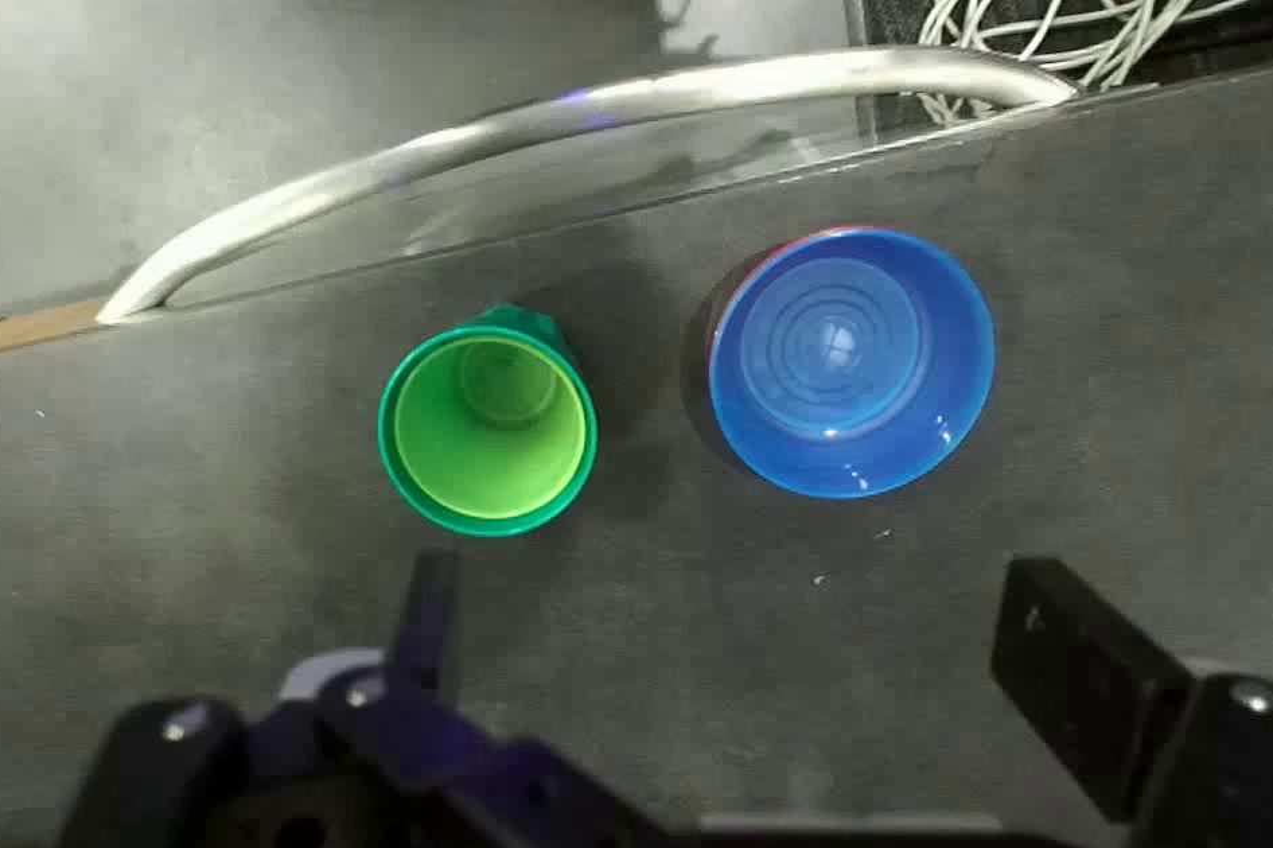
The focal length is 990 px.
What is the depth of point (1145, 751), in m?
0.124
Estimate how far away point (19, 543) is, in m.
0.542
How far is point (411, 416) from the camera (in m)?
0.405
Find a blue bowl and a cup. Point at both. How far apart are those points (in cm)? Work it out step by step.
Blue bowl: pixel (852, 341), depth ≈ 46.3 cm
Cup: pixel (487, 421), depth ≈ 47.5 cm
Offset in the image plane ≈ 17.6 cm
Depth offset = 47.5 - 46.3 = 1.2 cm
Distance = √(offset in the image plane² + depth offset²) = √(17.6² + 1.2²) = 17.6 cm
